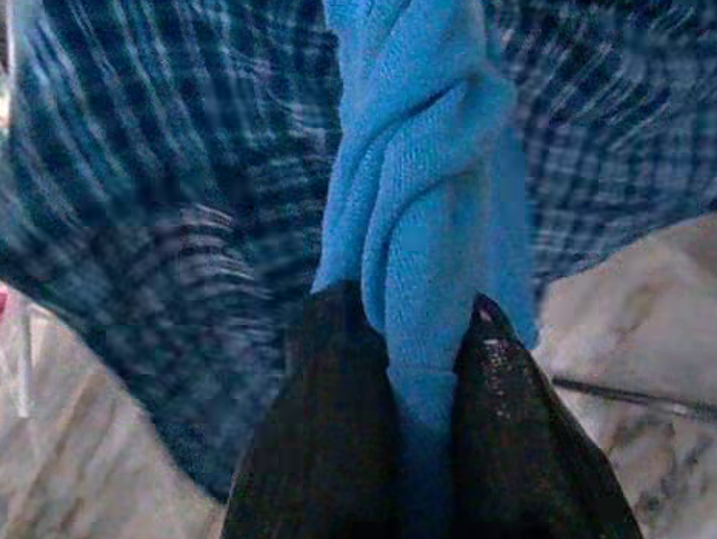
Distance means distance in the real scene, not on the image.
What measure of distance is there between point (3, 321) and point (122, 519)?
21.67 inches

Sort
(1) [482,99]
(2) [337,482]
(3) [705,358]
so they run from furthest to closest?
(3) [705,358] > (1) [482,99] > (2) [337,482]

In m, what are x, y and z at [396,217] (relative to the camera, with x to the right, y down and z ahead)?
(0.005, -0.006, 0.075)

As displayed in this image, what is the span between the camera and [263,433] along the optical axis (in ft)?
0.211

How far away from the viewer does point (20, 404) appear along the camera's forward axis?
3.387ft

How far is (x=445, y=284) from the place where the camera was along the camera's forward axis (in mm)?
74

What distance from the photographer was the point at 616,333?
1012 millimetres

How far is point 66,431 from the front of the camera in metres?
0.983

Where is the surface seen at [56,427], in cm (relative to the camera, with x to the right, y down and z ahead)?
(-48.6, 25.5, 99.0)

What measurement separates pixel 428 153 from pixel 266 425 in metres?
0.037

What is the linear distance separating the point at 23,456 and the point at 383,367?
3.502 feet

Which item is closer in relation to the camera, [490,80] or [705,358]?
[490,80]

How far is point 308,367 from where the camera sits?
0.224 feet

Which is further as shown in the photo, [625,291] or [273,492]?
[625,291]

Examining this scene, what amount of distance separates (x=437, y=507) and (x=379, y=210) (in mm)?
35

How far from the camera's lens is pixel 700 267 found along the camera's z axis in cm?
110.5

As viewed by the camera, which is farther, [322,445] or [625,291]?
[625,291]

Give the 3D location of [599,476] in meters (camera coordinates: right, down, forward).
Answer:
(0.024, 0.021, 0.062)

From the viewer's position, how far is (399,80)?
0.256 ft

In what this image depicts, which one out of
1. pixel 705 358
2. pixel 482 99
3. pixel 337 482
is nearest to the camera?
pixel 337 482

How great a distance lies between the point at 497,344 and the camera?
7.3 cm

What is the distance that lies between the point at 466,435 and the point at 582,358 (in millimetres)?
986
